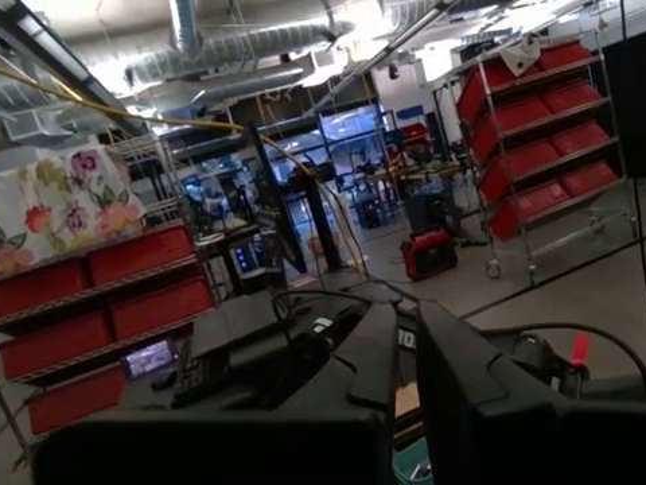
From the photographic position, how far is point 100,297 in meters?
2.54

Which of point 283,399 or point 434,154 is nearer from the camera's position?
point 283,399

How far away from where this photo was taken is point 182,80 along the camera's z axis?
218.85 inches

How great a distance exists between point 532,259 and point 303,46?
3.49 m

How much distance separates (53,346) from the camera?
8.223 ft

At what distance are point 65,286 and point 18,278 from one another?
0.741ft

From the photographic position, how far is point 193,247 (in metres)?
2.63

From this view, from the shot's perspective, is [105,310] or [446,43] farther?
[446,43]

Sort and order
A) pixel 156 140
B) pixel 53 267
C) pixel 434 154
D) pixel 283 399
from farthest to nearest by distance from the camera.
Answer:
pixel 434 154, pixel 156 140, pixel 53 267, pixel 283 399

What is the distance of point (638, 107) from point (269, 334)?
11.585ft

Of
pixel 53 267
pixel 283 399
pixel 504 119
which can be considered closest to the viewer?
pixel 283 399

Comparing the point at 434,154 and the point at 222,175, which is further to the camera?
the point at 434,154

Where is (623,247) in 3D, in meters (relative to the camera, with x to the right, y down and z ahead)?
(2.446, 0.038, 3.368)

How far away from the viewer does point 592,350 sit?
225.7 cm

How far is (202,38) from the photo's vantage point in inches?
179.14

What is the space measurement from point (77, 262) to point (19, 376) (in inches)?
26.87

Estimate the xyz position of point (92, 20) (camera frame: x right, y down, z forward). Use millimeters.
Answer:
(-1981, -1909, 3923)

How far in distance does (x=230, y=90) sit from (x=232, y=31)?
1186 millimetres

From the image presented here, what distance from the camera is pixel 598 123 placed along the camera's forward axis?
3.46 metres

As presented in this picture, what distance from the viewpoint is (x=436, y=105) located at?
16.596 feet

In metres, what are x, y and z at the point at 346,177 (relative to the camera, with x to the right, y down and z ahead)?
(0.316, -0.842, 5.682)

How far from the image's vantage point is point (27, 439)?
2.77 m

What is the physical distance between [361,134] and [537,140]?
2.62 meters
